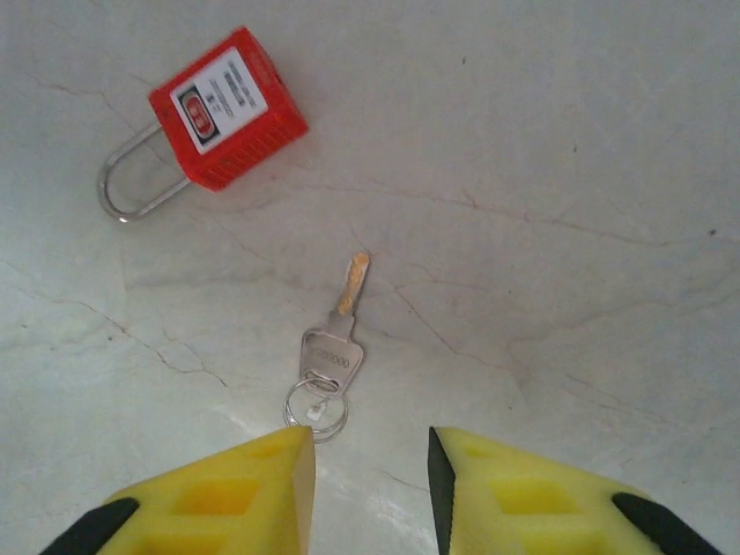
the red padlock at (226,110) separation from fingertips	0.125 m
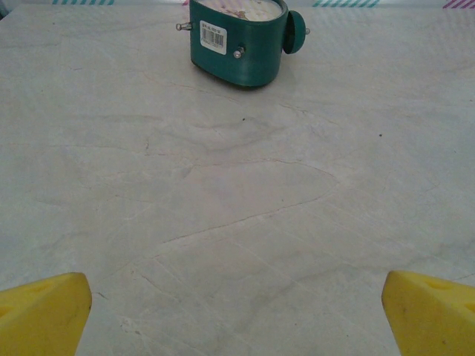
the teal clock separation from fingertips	0.194 m
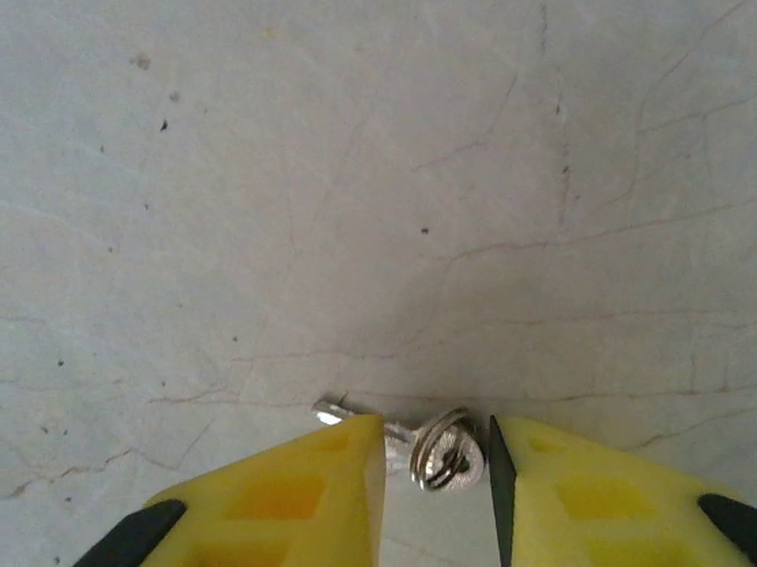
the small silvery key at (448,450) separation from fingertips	0.003 m
